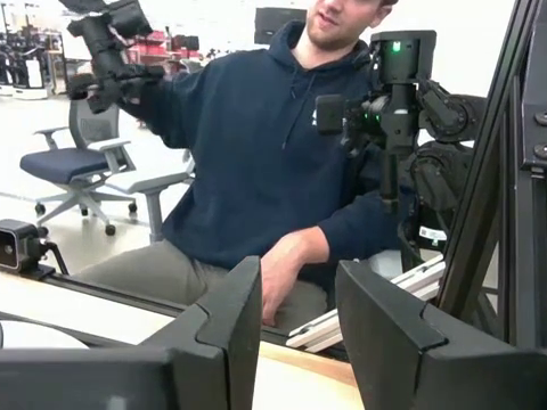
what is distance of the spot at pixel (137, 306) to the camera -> 39.4 cm.
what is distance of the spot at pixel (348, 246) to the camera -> 53.6 cm.
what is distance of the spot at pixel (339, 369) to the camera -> 33.2 cm.
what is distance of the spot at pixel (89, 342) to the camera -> 33.3 cm.
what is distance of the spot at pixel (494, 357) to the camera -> 4.3 cm.
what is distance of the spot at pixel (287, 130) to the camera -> 58.1 cm.
